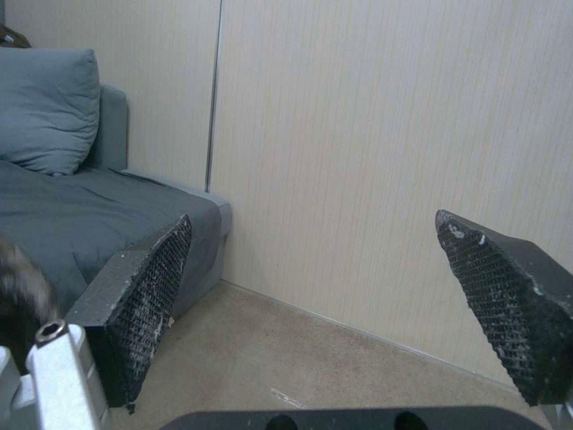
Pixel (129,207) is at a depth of 87.0 cm.
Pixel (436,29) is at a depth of 90.7 cm.
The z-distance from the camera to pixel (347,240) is 109.9 cm.
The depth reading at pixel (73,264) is 56.7 cm.
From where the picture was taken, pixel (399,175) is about 100.9 cm away.
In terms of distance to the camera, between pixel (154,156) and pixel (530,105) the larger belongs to pixel (154,156).
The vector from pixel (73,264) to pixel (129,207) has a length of 32.1 cm.
